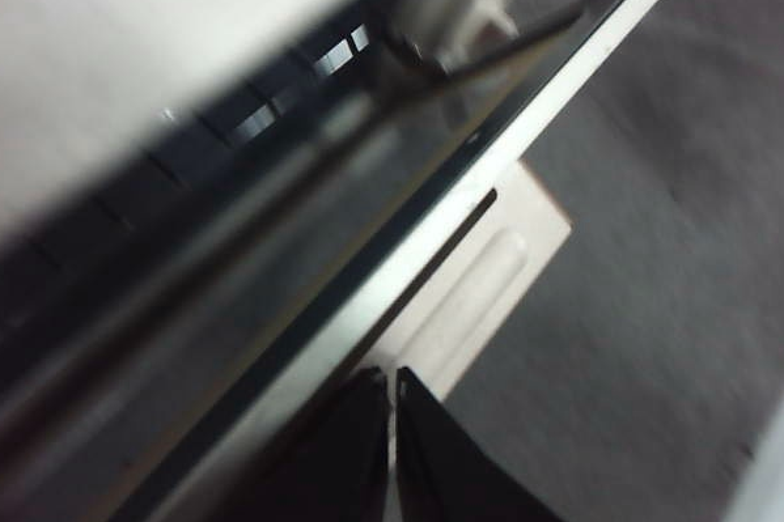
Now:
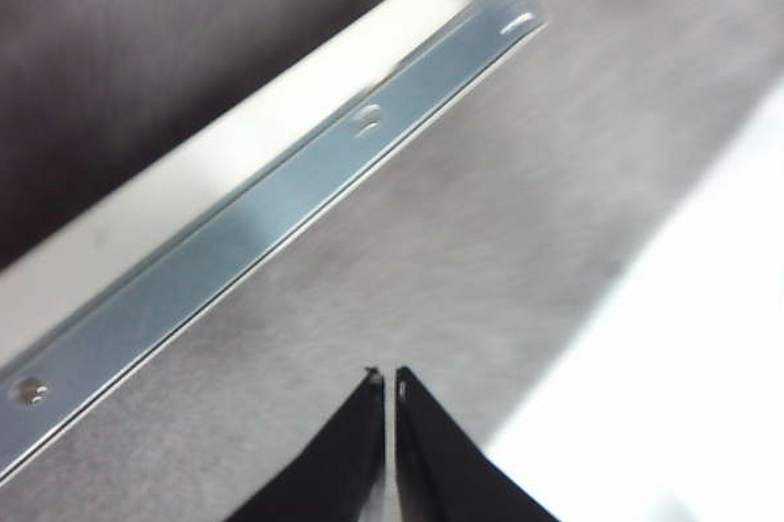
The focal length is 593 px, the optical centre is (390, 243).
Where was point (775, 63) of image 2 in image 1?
out of view
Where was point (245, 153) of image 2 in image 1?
hidden
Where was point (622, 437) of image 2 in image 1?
out of view
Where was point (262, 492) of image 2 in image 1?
on the gripper
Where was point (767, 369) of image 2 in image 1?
out of view
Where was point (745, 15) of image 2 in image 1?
out of view
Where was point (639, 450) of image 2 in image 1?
out of view
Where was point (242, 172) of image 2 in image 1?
hidden
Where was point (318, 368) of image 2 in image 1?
out of view
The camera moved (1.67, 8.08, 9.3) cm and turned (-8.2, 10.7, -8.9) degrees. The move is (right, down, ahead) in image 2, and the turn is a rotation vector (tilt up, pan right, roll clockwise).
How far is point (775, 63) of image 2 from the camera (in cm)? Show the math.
In image 1: out of view, so can't triangulate
Depth ≈ 36.8 cm
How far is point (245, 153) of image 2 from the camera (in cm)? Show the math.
In image 1: hidden, so can't triangulate
Depth ≈ 18.0 cm
